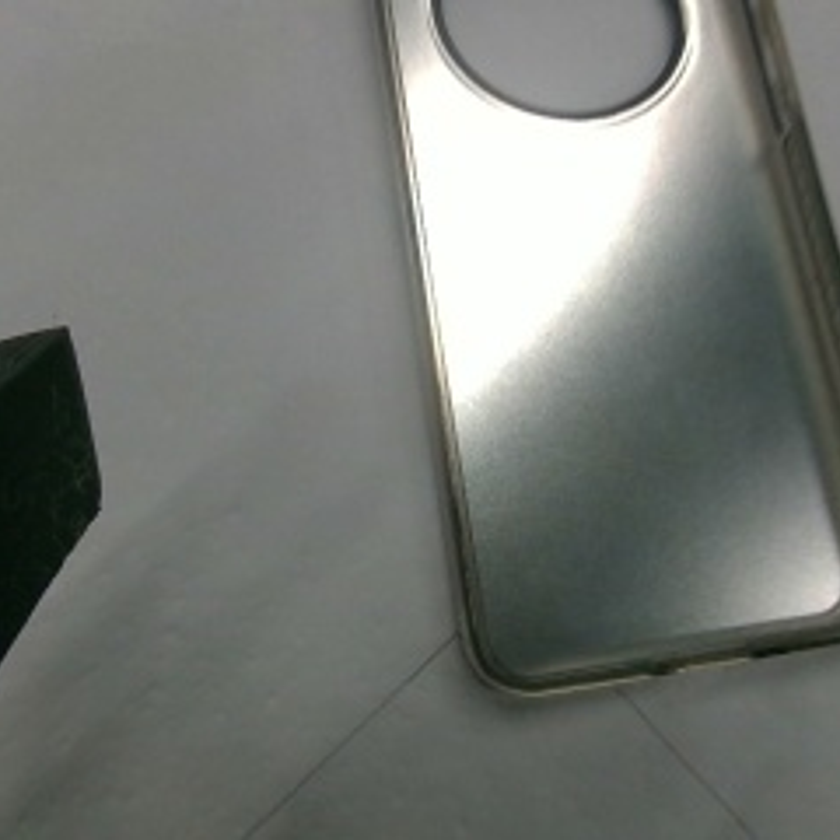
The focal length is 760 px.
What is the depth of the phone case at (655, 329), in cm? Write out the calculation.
Real size ≈ 10.7 cm
Endpoints: (626, 100), (699, 662)
Size in the image = sqrt((699 - 626)^2 + (662 - 100)^2) = 567 px
Distance = focal length * real size / size in the image = 760 * 10.7 / 567 = 14.3 cm
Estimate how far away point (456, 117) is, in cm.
14.7
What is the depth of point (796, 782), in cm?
12.2
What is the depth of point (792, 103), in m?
0.155
